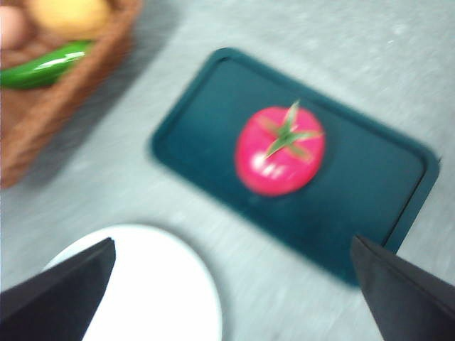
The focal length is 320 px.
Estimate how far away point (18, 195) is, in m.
0.353
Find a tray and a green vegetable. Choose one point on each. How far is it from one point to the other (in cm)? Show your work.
Tray: at (214, 121), depth ≈ 35.0 cm
Green vegetable: at (43, 65), depth ≈ 34.2 cm
Gap in the image plane ≈ 19.0 cm
Depth gap = 35.0 - 34.2 = 0.8 cm
Total distance = sqrt(gap in the image plane^2 + depth gap^2) = sqrt(19.0^2 + 0.8^2) = 19.0 cm
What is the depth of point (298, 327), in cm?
29.4
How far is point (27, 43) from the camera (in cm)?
38.4
